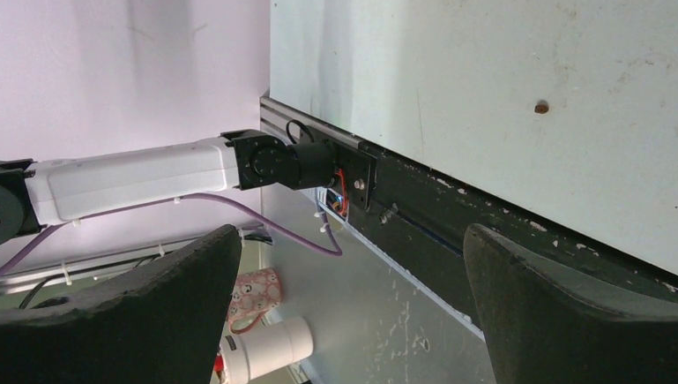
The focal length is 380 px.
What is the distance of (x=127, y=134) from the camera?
0.685 metres

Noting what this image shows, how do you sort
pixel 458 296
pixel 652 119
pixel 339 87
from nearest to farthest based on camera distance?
pixel 652 119, pixel 458 296, pixel 339 87

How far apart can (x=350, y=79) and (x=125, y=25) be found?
40.9 cm

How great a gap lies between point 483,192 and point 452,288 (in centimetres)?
10.4

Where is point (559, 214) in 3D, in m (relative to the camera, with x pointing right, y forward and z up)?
(0.160, 0.269, -0.017)

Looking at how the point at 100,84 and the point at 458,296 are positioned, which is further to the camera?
the point at 100,84

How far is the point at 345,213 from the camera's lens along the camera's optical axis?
1.736 ft

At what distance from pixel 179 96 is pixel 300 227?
12.88 inches

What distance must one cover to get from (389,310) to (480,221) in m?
0.196

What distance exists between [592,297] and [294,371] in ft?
2.762

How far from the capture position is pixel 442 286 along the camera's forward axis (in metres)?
0.380

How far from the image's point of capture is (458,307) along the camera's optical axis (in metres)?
0.366

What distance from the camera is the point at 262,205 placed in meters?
0.860

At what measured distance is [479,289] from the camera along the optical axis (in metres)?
0.131

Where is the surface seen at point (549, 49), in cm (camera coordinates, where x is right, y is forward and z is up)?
(14.8, 25.9, 10.0)

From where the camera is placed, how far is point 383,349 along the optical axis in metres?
0.498

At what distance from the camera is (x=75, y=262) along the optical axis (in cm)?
69.7

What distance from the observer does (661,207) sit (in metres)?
0.215

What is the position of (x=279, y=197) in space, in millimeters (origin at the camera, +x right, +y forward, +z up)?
(-116, 758, -10)

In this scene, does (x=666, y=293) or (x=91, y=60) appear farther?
(x=91, y=60)

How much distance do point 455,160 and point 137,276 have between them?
0.303m

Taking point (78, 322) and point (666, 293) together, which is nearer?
point (78, 322)

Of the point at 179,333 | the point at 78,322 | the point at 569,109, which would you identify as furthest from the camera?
the point at 569,109
